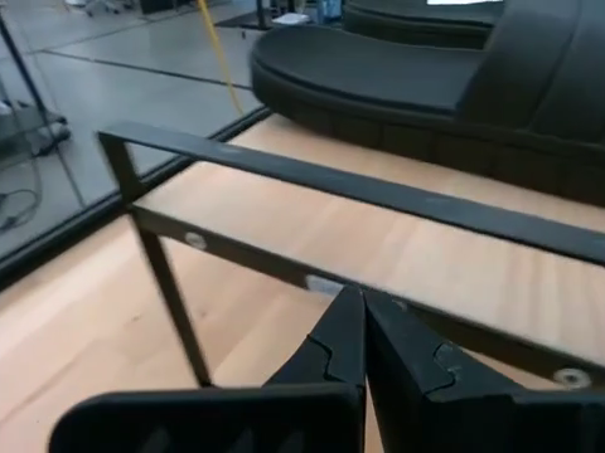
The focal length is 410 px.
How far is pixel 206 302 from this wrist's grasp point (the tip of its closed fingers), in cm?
24.3

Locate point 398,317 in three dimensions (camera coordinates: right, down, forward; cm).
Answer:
(2.1, 1.9, 8.6)

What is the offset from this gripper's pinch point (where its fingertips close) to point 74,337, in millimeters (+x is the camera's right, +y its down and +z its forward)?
(-186, 63, 202)

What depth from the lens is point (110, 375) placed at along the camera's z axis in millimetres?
282

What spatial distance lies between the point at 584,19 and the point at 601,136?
0.135 ft

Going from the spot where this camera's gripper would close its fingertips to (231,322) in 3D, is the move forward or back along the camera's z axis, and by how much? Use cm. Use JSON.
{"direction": "forward", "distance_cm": 20.2}

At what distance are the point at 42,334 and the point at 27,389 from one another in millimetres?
49

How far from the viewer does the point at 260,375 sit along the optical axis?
273mm

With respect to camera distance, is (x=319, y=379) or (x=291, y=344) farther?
(x=291, y=344)

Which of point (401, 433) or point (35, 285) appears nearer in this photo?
point (401, 433)

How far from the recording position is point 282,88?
0.199 metres

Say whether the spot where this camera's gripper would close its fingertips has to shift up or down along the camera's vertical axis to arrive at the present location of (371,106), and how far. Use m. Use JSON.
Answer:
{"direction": "up", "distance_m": 0.071}

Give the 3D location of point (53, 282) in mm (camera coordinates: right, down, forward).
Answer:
(-214, 48, 361)

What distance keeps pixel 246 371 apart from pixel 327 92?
190 mm

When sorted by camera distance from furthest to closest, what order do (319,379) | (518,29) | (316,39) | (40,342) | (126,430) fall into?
(40,342) → (316,39) → (518,29) → (319,379) → (126,430)

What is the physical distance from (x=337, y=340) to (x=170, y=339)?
26.0 cm

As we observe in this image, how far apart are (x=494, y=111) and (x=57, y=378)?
0.311 meters

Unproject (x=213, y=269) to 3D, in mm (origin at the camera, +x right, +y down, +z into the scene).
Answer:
(-76, 38, 358)

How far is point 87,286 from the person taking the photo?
35.5 cm

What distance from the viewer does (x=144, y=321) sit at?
31.9 centimetres

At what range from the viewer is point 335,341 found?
2.88 inches

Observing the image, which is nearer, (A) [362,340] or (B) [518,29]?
(A) [362,340]

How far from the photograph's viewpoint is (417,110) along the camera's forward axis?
161mm

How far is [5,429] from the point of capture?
257 mm

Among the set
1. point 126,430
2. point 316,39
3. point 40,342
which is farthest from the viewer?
point 40,342

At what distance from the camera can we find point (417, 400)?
63 mm

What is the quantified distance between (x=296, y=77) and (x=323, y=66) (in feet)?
0.063
